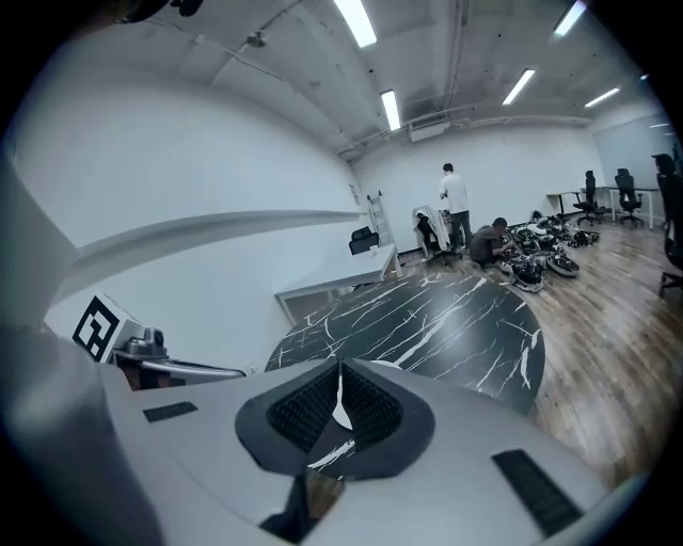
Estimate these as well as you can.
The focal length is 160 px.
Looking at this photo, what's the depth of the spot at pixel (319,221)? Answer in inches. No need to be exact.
Its depth is about 92 inches.

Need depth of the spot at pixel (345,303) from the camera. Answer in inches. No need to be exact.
The depth is 29 inches.

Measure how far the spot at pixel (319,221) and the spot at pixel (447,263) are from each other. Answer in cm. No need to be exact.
230 centimetres

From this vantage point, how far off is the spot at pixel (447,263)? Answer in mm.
It's 2555 millimetres away.

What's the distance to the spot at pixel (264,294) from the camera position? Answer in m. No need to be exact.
The camera is 1.30 metres from the spot at pixel (264,294).

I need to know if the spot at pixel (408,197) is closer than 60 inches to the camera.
No.

